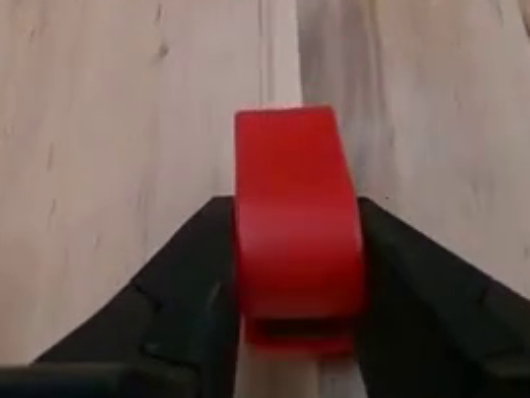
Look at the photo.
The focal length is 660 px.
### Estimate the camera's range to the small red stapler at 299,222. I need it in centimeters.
8.9 cm or so.

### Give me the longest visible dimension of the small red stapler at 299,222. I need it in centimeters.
That's around 3.8 cm.

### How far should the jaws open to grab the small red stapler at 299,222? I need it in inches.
Looks like 0.7 in.

